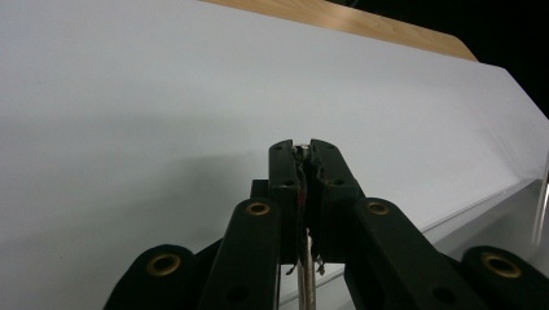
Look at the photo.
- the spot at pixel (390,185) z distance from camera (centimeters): 18.1
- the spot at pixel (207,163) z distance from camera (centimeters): 12.9
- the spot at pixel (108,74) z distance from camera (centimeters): 12.9
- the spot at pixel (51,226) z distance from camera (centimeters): 9.1
